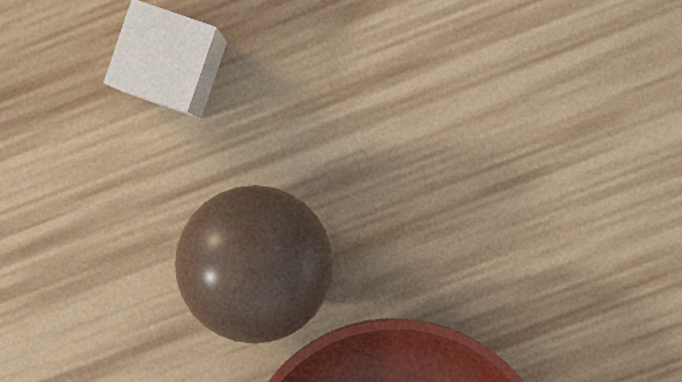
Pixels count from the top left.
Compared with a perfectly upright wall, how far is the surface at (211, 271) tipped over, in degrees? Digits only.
66
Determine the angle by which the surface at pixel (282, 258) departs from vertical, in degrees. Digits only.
65
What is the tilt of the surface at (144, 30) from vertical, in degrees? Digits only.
90
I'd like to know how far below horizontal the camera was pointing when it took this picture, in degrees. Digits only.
88
